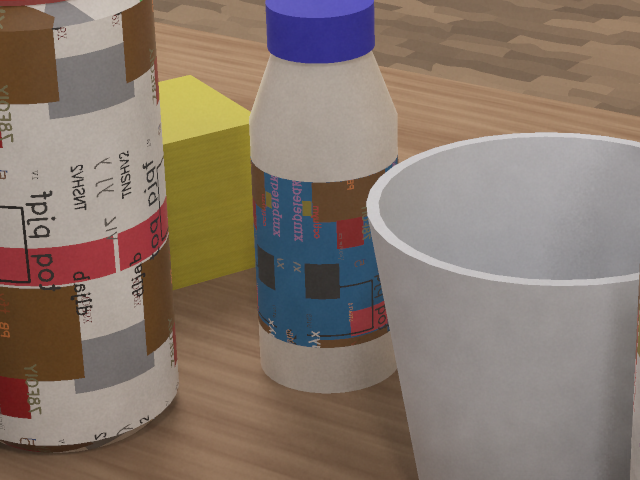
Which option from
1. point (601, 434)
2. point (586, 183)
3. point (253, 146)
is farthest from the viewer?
point (253, 146)

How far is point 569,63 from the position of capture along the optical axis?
341.8 cm

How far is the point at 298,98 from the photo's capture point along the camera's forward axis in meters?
0.530

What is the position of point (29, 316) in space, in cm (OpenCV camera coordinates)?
(-7.7, 2.0, 51.3)

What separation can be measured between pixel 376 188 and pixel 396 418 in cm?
9.3

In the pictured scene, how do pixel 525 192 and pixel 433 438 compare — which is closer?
pixel 433 438

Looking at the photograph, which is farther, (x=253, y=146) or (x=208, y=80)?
(x=208, y=80)

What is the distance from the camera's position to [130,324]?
0.524 metres

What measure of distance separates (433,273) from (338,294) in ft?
0.358

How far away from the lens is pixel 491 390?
1.482 feet

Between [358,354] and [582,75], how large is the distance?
112.42 inches

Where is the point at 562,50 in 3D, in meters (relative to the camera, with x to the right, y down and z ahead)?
(0.435, -0.340, 3.480)

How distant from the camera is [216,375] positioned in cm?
57.5

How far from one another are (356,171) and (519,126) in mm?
222

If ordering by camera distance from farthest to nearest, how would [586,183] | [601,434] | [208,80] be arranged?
[208,80]
[586,183]
[601,434]

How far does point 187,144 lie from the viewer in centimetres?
61.0

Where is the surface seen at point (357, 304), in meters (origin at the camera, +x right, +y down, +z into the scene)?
(0.011, 0.018, 0.553)

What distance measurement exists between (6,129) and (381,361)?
13.8 centimetres

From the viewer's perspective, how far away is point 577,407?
450 mm

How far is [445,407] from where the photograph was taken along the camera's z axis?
46.4 centimetres

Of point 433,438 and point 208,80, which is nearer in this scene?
point 433,438

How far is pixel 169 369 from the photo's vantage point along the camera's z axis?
54.5cm

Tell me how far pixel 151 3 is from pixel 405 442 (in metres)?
0.139
